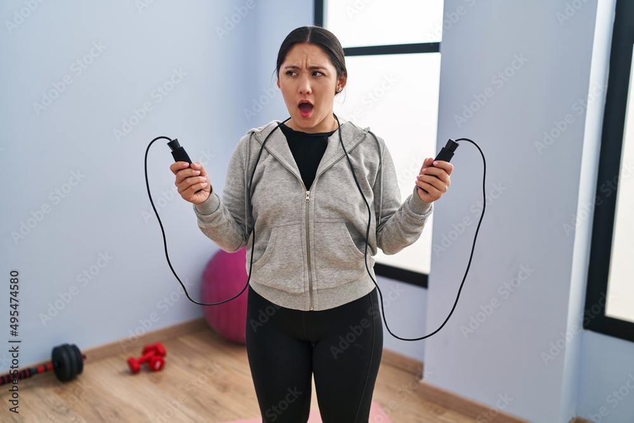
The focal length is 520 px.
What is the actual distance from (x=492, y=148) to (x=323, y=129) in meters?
0.98

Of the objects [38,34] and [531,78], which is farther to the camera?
[38,34]

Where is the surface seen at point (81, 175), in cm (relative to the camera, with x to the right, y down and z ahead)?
(-114, -18, 252)

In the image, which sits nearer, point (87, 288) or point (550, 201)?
point (550, 201)

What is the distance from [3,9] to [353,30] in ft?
5.42

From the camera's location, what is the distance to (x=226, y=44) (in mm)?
3021

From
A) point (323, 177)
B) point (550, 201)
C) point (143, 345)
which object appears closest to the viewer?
point (323, 177)

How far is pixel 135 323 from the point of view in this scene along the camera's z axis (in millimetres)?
2830

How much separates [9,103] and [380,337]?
1956 mm

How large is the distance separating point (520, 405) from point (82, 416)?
5.86 ft

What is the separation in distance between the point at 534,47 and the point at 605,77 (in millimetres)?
280

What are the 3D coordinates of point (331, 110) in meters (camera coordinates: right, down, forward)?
(0.04, -0.26, 1.31)

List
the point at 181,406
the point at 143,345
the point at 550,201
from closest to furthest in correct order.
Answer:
the point at 550,201 < the point at 181,406 < the point at 143,345

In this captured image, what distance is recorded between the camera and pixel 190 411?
7.30ft

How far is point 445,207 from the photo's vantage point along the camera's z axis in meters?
2.20

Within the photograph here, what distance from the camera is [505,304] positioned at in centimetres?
206

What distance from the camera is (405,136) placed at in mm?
2602

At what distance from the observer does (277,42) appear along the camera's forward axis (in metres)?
3.04

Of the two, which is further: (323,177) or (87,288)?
(87,288)

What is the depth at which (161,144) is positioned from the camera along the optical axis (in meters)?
2.76

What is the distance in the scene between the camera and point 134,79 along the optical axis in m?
2.65

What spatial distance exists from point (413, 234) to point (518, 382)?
116 cm

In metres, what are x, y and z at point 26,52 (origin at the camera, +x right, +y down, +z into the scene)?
(-1.28, -0.70, 2.29)
